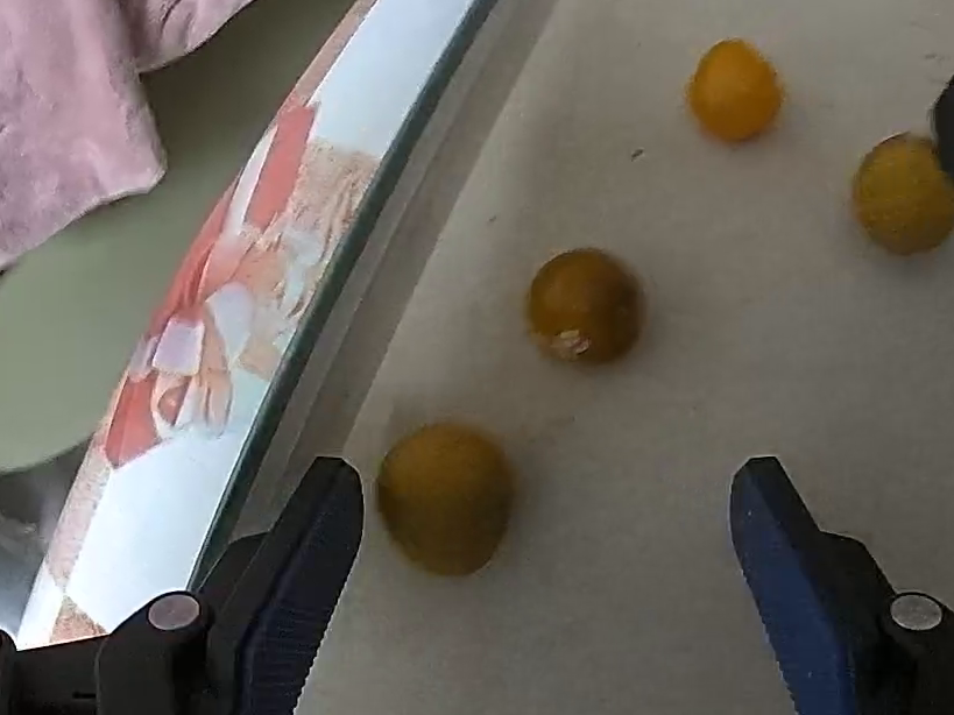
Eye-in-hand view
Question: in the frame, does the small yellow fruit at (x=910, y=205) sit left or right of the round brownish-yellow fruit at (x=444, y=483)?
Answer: right

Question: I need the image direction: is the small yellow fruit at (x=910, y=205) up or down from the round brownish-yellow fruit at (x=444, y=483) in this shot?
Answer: up

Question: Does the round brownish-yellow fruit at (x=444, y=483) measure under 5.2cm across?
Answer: Yep.

